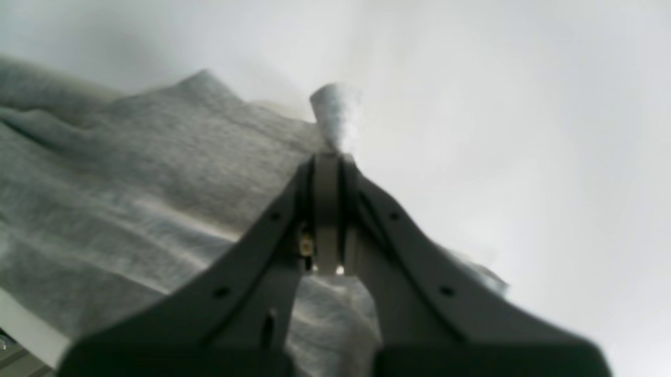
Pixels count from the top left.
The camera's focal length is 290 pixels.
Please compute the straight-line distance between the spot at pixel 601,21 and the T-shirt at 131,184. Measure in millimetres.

340 mm

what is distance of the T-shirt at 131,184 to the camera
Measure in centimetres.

17.7 cm

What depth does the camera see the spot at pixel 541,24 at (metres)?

0.201 m

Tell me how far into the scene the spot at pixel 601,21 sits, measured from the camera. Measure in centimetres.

20.3 cm

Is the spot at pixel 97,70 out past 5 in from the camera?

yes

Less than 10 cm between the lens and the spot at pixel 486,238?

no

